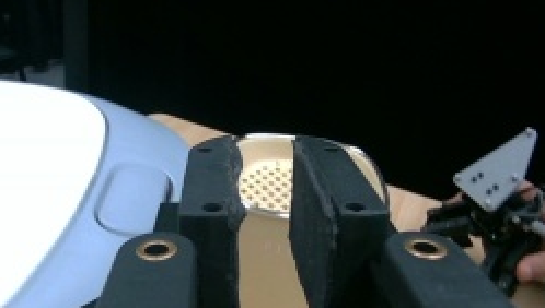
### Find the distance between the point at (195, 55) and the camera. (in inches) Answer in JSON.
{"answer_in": 54.5}

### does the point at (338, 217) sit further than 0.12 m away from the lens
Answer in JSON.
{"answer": false}

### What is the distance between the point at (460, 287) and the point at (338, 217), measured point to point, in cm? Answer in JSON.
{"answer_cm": 2.4}

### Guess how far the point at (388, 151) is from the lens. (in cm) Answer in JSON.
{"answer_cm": 116.7}

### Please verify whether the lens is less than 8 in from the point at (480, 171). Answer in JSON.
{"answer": false}

